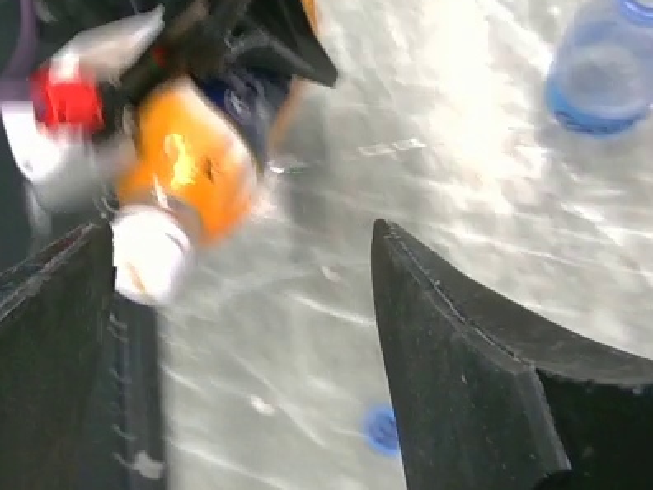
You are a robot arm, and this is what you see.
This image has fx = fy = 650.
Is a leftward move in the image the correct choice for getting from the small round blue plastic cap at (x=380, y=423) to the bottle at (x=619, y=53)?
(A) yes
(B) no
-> (B)
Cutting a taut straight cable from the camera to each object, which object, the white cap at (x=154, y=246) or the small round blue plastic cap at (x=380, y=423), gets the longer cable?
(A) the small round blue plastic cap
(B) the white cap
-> (A)
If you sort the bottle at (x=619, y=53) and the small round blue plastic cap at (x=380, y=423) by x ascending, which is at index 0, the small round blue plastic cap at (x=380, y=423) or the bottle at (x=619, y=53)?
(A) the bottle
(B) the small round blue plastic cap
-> (B)
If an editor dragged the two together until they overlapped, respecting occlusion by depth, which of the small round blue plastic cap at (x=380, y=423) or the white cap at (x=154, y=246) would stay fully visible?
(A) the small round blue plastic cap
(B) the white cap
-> (B)
